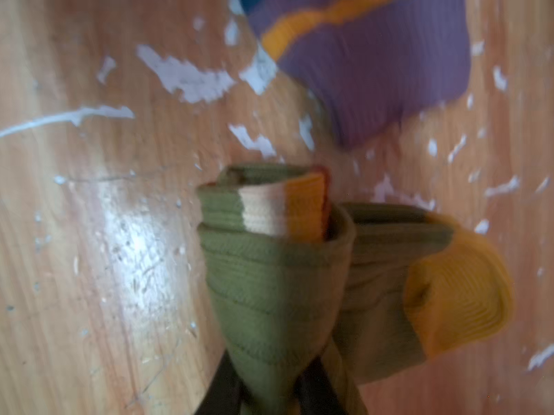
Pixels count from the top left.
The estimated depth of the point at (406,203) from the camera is 4.7 in.
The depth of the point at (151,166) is 3.8 in.
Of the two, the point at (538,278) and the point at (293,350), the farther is the point at (538,278).
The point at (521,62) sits 4.9 in from the camera.
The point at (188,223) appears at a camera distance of 4.0 in.
